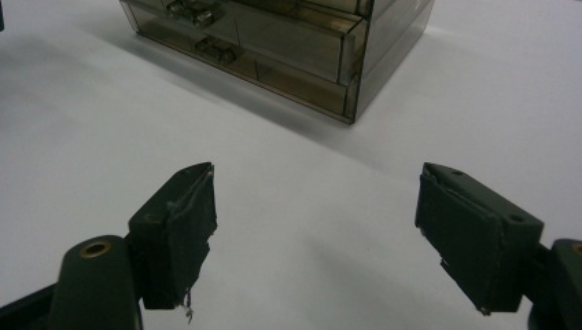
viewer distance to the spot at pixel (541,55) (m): 0.230
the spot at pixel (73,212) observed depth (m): 0.172
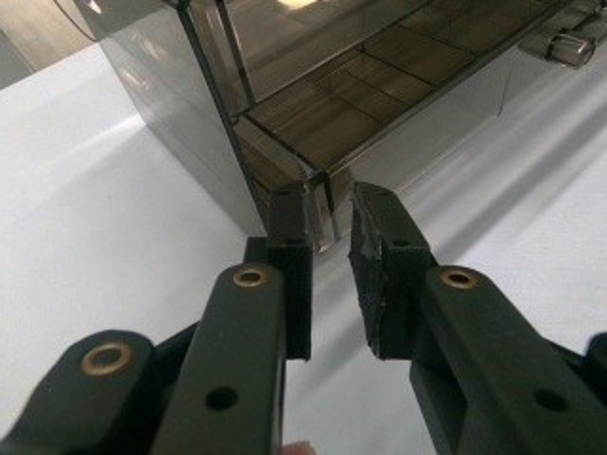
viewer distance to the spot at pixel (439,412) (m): 0.072
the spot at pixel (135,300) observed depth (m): 0.164
